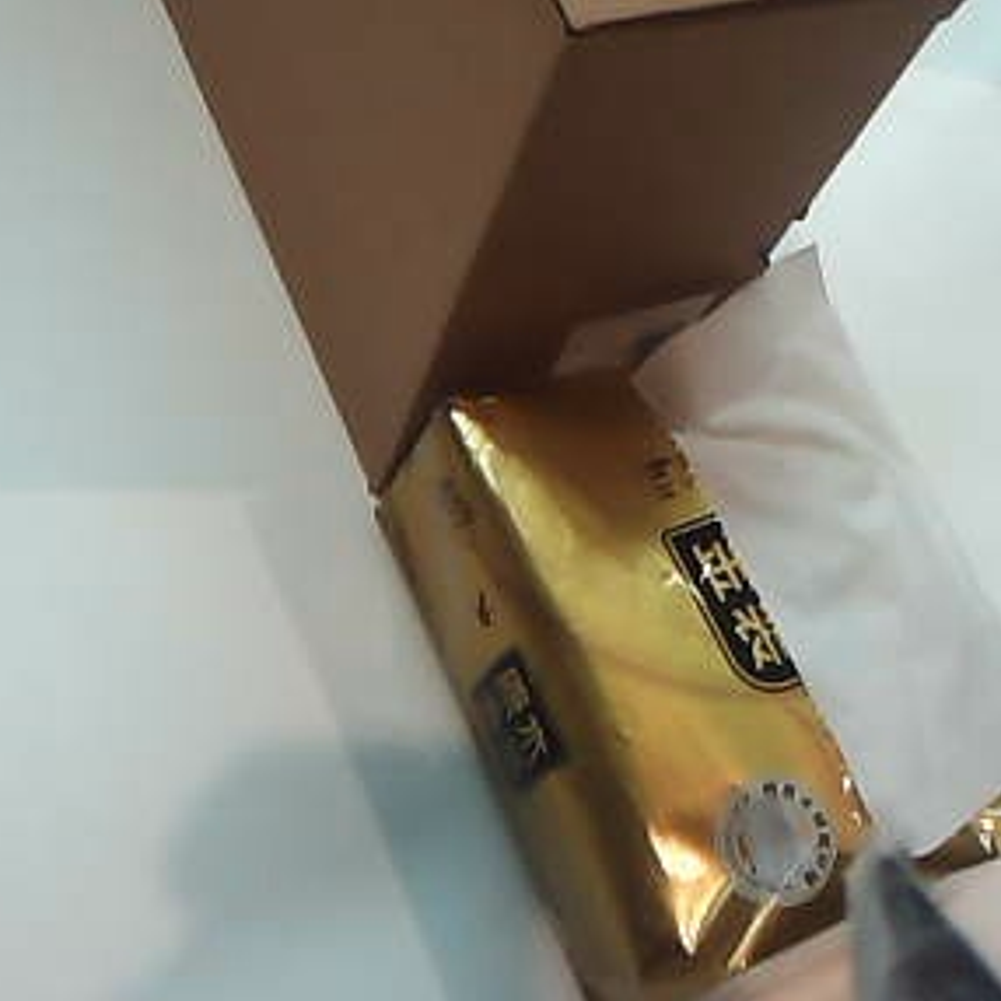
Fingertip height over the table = 10.0 in.
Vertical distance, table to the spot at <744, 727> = 2.5 in.
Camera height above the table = 13.8 in.
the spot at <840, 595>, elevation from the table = 2.4 in.
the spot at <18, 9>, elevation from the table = 0.0 in.
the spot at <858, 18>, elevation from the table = 6.6 in.
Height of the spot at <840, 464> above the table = 2.4 in.
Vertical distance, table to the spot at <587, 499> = 2.4 in.
